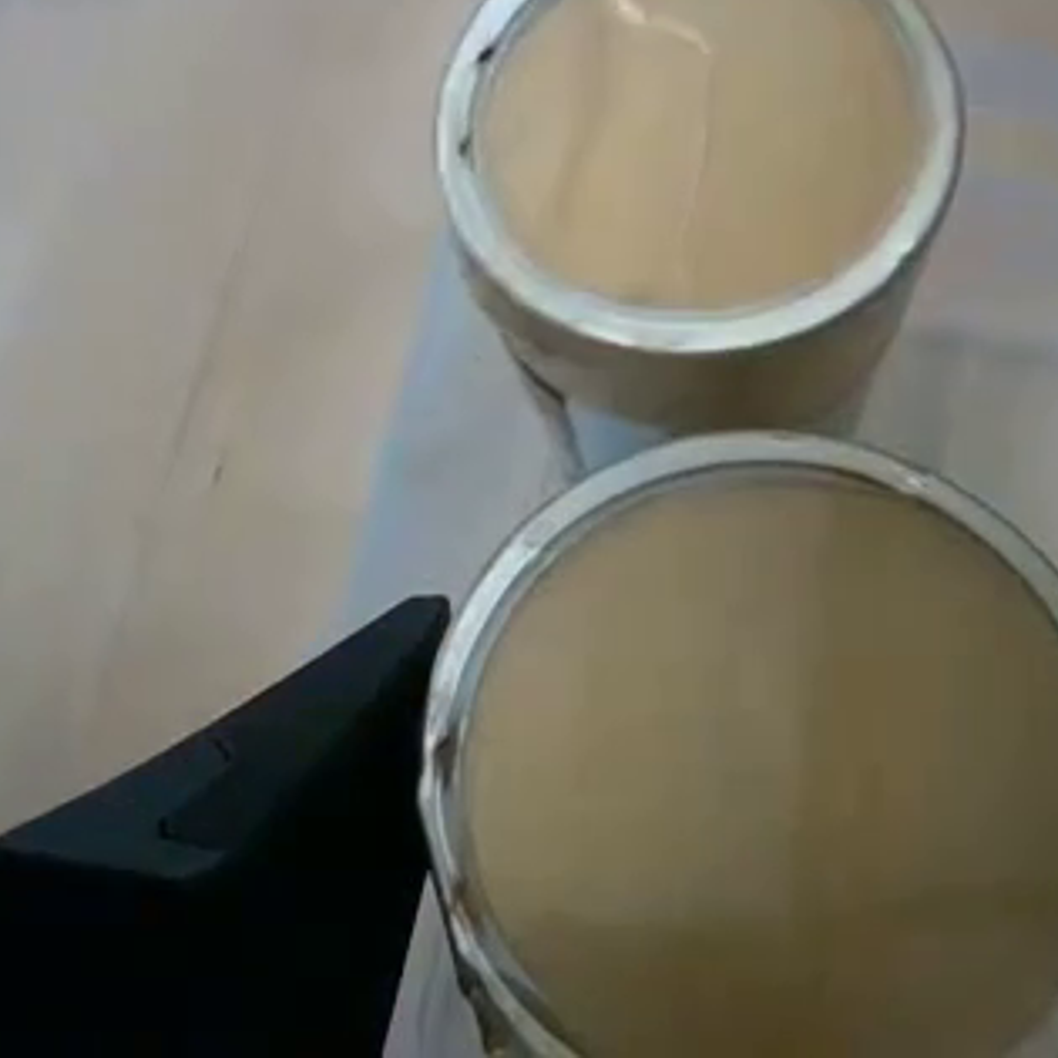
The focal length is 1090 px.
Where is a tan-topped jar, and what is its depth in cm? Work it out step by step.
Location: (703, 99)
Opposite edges: (443, 187), (956, 153)
Span in pixels = √((956 - 443)² + (187 - 153)²) = 514 px
True span ≈ 5.5 cm
Depth = focal length × true span / span in pixels = 1090 × 5.5 / 514 = 11.7 cm
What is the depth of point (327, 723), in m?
0.076
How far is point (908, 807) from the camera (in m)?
0.083
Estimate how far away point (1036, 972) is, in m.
0.079
